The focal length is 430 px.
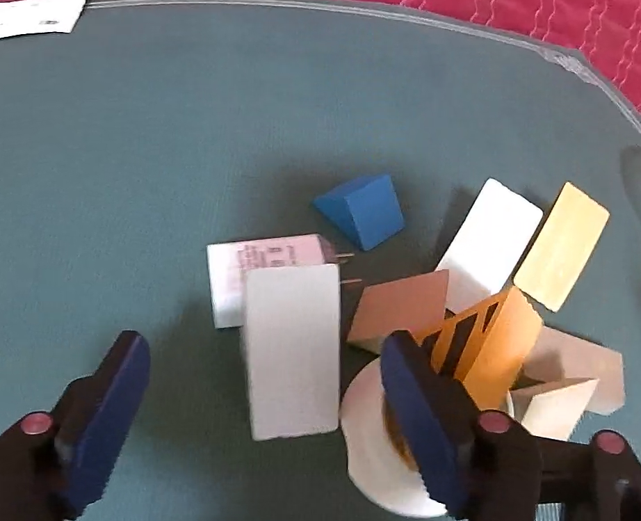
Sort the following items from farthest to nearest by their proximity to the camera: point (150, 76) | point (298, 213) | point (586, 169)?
point (586, 169) > point (150, 76) > point (298, 213)

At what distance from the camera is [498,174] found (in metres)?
0.252

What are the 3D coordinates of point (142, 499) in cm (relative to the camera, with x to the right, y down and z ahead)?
(-5.4, 7.9, 11.4)

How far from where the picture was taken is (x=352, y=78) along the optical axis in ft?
0.971

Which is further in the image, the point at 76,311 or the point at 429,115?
the point at 429,115

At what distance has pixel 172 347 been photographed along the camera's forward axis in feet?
0.491

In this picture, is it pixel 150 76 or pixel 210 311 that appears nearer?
pixel 210 311

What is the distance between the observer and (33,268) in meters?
0.156

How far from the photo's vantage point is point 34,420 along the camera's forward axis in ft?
0.225

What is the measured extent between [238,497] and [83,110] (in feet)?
0.772

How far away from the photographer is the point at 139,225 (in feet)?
0.595

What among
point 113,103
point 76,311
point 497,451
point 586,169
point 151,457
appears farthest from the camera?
point 586,169

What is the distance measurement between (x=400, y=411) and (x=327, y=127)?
0.190 metres

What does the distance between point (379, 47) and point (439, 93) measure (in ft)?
0.259

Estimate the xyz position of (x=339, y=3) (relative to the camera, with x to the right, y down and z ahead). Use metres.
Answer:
(0.027, -0.274, 0.402)

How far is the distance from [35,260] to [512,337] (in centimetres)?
18.6

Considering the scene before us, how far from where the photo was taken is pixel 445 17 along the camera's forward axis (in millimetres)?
437

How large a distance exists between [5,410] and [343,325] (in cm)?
13.5

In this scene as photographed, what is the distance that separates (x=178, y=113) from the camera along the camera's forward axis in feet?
0.781

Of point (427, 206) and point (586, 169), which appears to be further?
point (586, 169)

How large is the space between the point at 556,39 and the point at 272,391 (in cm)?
60.7

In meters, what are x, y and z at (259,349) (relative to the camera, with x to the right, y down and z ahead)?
(-0.018, 0.027, 0.128)

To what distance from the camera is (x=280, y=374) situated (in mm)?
131
